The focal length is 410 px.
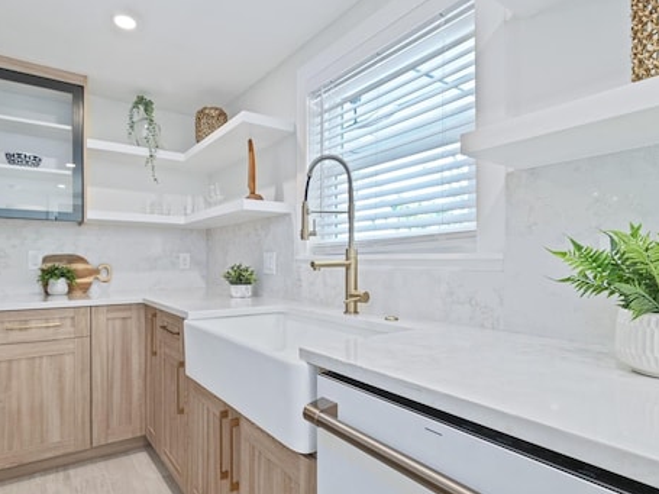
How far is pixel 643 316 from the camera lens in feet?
2.53

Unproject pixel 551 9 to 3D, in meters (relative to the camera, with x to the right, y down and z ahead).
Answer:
(0.59, -0.64, 1.22)

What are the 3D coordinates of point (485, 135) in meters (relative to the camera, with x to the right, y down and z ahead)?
(0.36, -0.26, 1.03)

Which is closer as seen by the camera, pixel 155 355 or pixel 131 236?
pixel 155 355

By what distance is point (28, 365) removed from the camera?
1.99 m

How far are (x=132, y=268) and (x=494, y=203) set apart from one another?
2499mm

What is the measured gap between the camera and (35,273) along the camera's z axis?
8.17 feet

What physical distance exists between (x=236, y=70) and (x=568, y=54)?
1.83 meters

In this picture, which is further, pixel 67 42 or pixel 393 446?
pixel 67 42

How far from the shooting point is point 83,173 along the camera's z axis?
243cm

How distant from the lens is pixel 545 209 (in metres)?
1.20

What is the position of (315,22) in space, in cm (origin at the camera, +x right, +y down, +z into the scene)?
(-8, -106, 203)

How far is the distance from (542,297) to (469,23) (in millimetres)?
932

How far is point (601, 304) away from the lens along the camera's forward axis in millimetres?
1060

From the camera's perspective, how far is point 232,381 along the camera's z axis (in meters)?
1.23

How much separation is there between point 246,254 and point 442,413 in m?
2.12

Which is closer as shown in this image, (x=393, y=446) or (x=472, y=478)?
(x=472, y=478)

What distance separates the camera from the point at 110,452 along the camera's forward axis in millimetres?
2248

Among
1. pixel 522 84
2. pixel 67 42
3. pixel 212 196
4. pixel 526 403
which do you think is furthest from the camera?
pixel 212 196

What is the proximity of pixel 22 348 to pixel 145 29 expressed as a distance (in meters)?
1.73

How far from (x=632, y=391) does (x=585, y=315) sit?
443 mm

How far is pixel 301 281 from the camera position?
2136 mm

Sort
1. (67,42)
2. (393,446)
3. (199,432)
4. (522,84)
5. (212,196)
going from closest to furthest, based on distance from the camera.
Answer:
(393,446), (522,84), (199,432), (67,42), (212,196)
